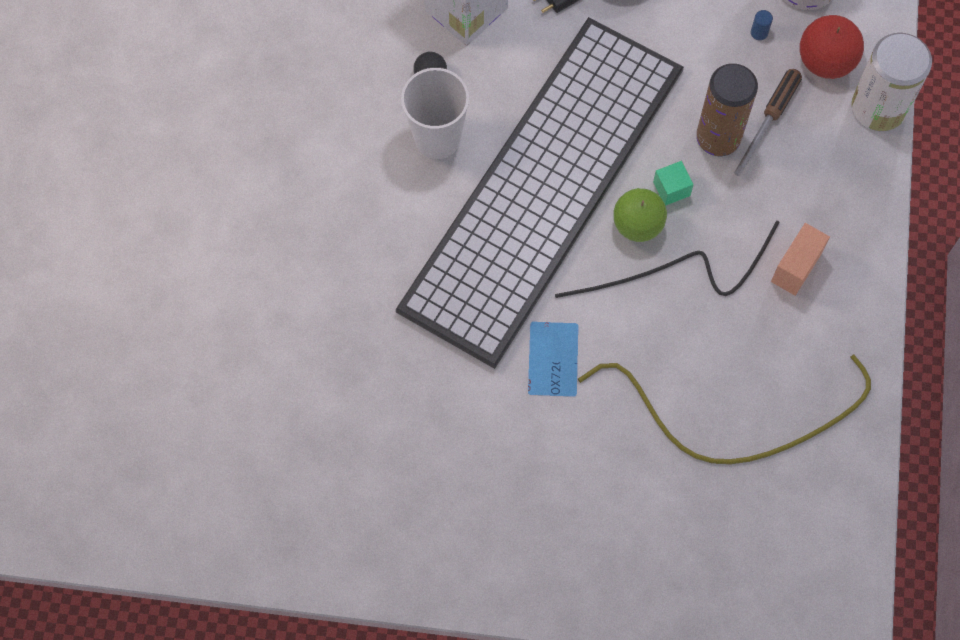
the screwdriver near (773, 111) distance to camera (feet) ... 6.4
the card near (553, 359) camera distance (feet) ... 6.1
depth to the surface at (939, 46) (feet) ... 9.9
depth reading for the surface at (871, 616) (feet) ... 5.8
